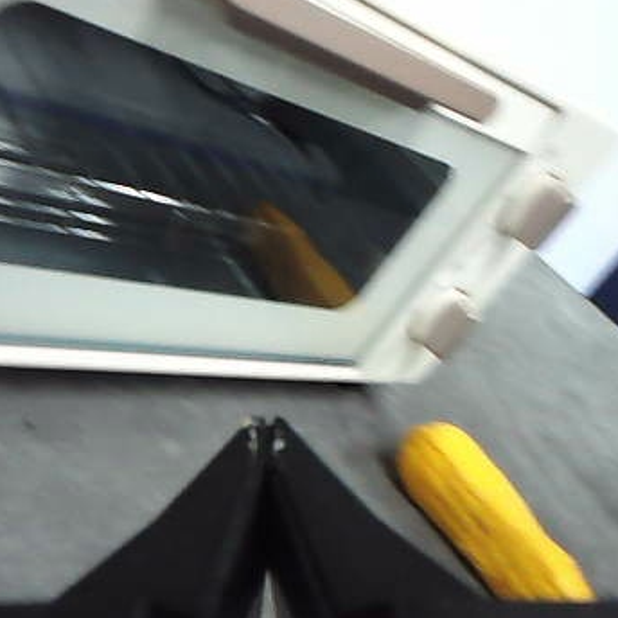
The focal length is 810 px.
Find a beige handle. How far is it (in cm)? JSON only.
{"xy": [264, 6], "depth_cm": 21.6}
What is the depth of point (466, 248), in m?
0.402
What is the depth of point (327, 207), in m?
0.333
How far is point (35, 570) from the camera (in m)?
0.262
